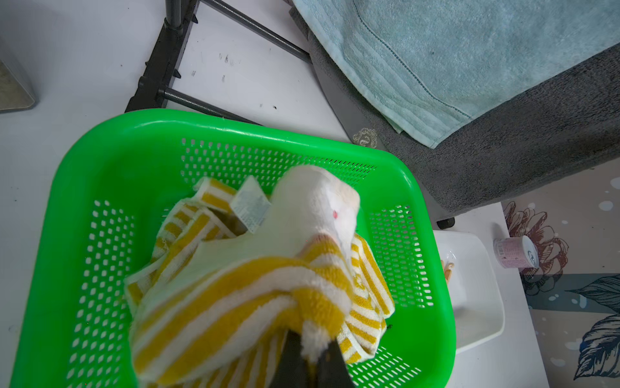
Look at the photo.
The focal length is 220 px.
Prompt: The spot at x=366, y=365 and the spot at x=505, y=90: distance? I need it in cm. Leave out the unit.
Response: 32.7

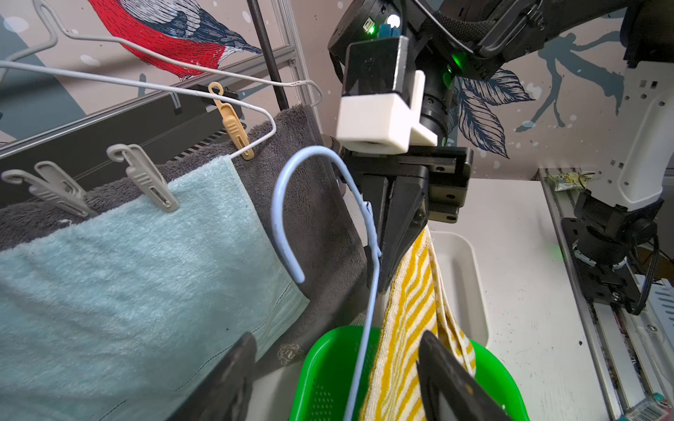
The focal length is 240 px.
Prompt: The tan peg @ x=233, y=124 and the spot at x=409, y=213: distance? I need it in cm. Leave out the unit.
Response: 18.5

